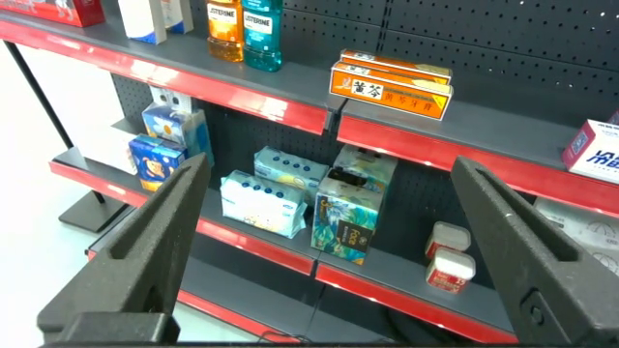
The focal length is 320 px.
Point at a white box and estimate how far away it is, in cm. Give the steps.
Position in the image: (145, 24)
Opposite edges: (123, 22), (163, 22)
Apparent size = 163 - 123 = 40 px
Actual size ~ 7.7 cm
Depth = focal length * actual size / apparent size = 320 * 7.7 / 40 = 61.6 cm
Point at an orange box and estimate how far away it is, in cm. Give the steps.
Position in the image: (416, 96)
Opposite edges: (332, 75), (447, 103)
Apparent size = sqrt((447 - 332)**2 + (103 - 75)**2) = 118 px
Actual size ~ 18.3 cm
Depth = focal length * actual size / apparent size = 320 * 18.3 / 118 = 49.6 cm
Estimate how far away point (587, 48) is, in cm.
56.0
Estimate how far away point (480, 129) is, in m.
0.483
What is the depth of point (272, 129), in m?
0.895
